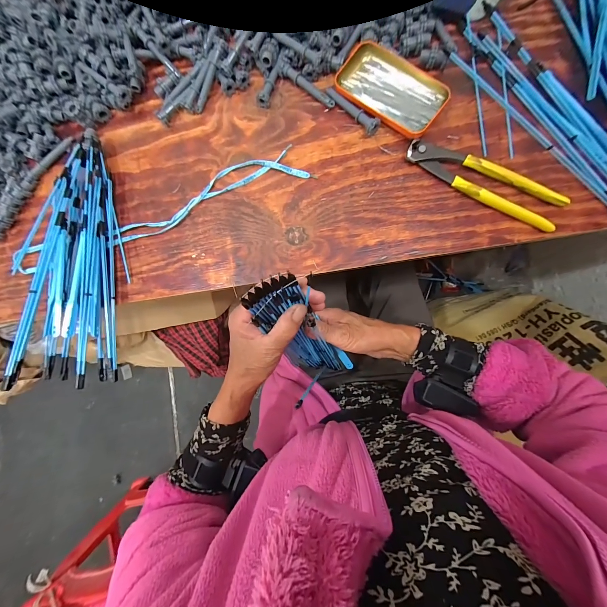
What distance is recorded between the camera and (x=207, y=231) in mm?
401

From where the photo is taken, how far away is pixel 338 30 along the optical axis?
38.0 cm

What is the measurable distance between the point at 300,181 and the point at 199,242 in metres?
0.172

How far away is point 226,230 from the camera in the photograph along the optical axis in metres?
0.398

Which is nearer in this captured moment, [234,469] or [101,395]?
[234,469]

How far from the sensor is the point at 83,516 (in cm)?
130.7

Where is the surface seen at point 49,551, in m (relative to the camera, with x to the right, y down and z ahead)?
(-1.237, 1.210, 1.327)

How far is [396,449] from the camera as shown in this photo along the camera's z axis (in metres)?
0.258

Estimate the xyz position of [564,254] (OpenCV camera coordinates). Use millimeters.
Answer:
(819, -153, 856)

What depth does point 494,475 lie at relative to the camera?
0.196m

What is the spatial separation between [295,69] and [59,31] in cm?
35.6

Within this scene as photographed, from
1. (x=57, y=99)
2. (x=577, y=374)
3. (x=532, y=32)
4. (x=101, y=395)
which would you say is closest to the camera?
(x=577, y=374)

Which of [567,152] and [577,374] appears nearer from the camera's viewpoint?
[577,374]

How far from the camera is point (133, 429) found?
4.235 feet

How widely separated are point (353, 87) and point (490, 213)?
0.263m

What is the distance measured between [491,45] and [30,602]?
1526mm

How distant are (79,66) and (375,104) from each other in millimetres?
452

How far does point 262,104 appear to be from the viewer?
1.319 ft

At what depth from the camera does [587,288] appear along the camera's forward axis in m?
0.797

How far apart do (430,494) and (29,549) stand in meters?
2.156

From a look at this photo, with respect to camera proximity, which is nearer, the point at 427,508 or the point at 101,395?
the point at 427,508

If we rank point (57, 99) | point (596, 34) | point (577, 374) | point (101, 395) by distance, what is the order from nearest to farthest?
point (577, 374) → point (596, 34) → point (57, 99) → point (101, 395)

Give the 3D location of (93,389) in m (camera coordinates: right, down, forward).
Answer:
(-0.998, 0.407, 1.296)
